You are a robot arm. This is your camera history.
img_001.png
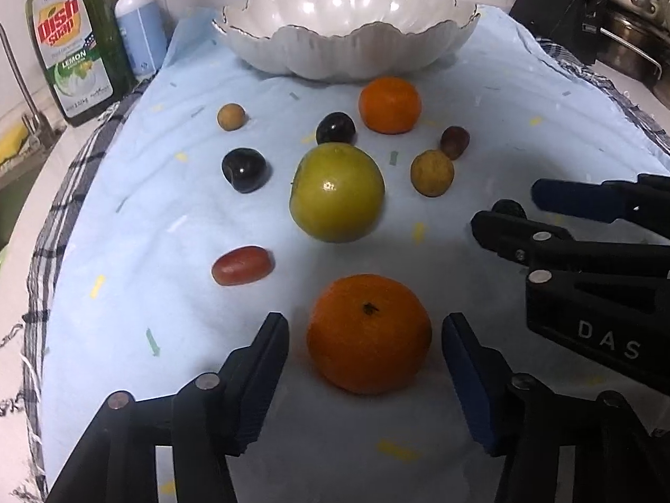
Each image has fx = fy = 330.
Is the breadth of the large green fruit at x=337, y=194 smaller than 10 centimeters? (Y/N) Y
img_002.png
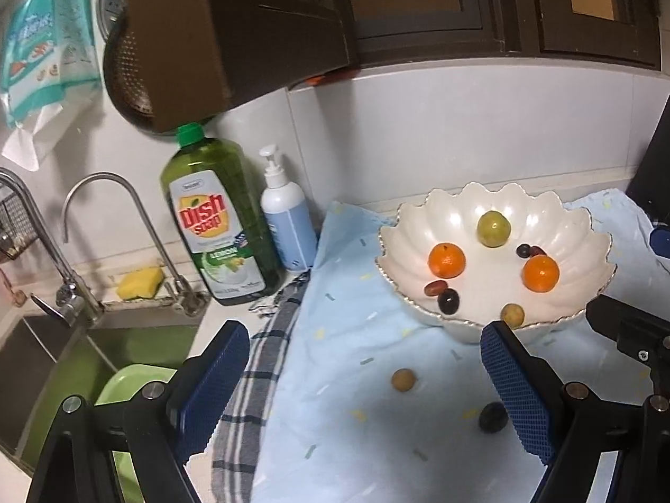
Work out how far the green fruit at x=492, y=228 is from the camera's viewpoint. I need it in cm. 41.2
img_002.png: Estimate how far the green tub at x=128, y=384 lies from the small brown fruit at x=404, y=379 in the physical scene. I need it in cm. 57.1
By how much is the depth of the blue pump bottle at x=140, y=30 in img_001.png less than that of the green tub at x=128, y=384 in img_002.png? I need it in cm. 20.1
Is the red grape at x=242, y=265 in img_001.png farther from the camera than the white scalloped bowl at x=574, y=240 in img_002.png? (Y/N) N
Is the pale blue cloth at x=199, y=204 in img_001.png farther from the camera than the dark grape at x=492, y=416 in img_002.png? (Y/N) N
